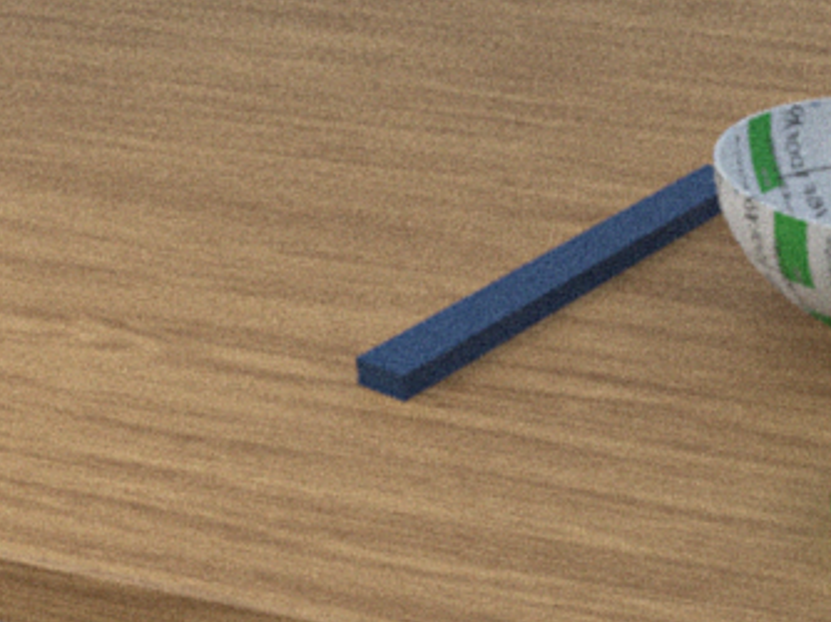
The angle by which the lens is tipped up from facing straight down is 64°.
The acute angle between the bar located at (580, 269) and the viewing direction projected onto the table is 42°.
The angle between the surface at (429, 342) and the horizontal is 1°.
